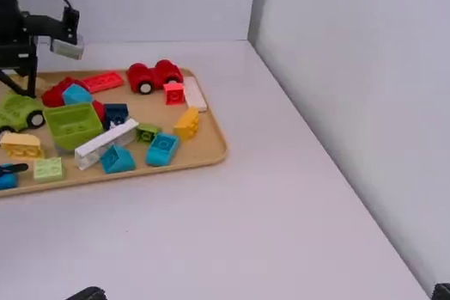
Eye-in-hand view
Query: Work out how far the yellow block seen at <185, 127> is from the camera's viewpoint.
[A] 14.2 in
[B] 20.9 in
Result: B
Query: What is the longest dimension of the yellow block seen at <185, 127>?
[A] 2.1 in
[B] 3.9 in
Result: A
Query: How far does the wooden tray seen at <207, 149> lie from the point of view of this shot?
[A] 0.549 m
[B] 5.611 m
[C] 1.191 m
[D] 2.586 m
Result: A
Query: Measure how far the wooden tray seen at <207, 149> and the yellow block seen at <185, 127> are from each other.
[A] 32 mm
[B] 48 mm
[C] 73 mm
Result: B
